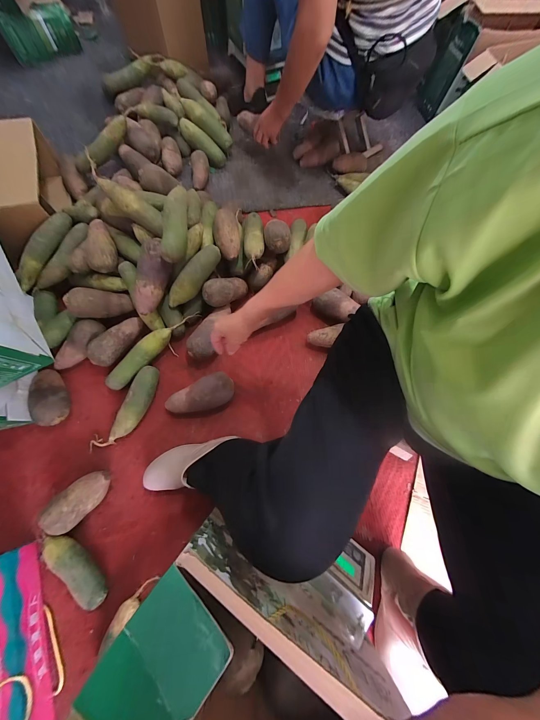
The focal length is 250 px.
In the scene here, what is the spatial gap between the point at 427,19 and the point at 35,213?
1.137m

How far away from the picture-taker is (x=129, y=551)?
560 millimetres

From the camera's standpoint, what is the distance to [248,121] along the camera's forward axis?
90.1 centimetres

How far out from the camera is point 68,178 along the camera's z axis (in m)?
0.856

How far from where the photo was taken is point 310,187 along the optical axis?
93.8 centimetres

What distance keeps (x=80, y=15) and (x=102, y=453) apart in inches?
83.64

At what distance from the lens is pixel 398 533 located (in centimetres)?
59.7

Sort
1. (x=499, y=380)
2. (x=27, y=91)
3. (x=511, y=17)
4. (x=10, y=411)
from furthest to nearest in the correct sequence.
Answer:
1. (x=27, y=91)
2. (x=511, y=17)
3. (x=10, y=411)
4. (x=499, y=380)

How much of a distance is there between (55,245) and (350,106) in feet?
3.141

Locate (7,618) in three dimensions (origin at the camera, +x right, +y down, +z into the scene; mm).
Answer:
(-479, 471, 460)

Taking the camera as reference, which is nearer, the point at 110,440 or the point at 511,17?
the point at 110,440

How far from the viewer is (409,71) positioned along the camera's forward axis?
2.219 ft

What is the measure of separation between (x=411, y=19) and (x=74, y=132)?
1157 millimetres

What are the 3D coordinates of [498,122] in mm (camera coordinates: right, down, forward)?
(125, -129, 137)

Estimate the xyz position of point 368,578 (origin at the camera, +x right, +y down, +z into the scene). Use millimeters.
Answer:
(207, 458, 529)

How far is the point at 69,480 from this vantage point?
60.5 cm

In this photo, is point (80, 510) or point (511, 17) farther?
point (511, 17)

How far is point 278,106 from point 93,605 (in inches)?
55.32

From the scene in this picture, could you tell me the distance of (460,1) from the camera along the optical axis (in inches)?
37.79

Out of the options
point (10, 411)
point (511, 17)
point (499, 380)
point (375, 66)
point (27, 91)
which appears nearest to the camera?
point (499, 380)

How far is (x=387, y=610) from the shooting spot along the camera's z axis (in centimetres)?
49.1

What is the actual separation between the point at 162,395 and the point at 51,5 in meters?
1.659

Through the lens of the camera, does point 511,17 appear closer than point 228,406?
No
